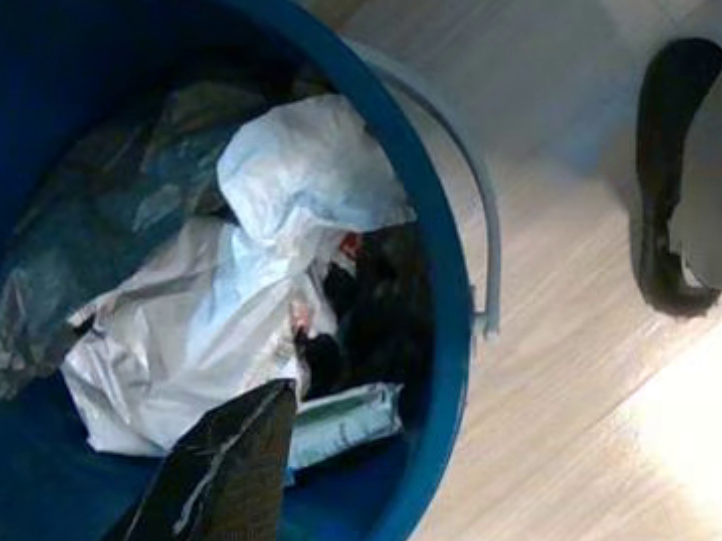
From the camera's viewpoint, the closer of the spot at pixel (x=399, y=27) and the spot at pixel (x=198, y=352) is the spot at pixel (x=198, y=352).
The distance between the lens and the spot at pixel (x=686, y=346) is 56.3 cm.
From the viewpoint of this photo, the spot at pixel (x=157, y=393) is 46.0 cm away.
